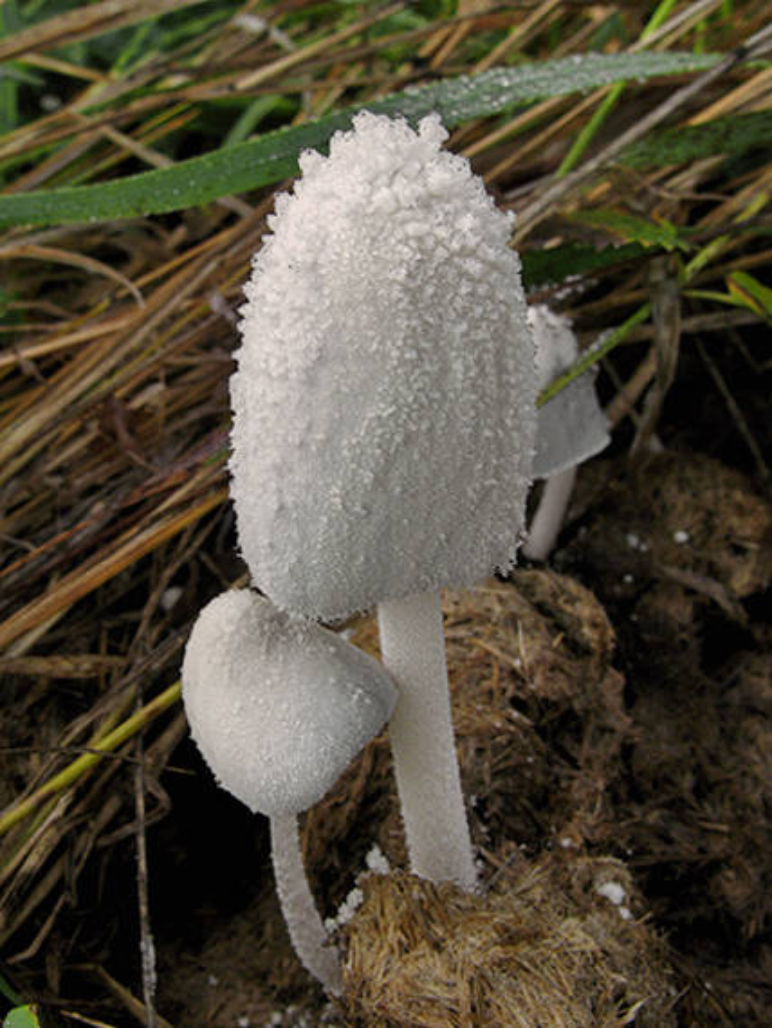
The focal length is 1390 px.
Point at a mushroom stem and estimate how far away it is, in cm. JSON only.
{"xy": [424, 742], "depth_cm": 14.5}
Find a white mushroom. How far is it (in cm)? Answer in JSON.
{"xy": [388, 422], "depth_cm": 11.6}
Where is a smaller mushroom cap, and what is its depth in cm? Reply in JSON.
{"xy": [278, 702], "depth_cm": 13.2}
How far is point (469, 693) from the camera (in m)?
0.18
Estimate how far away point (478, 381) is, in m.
0.12
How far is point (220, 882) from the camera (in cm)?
19.0
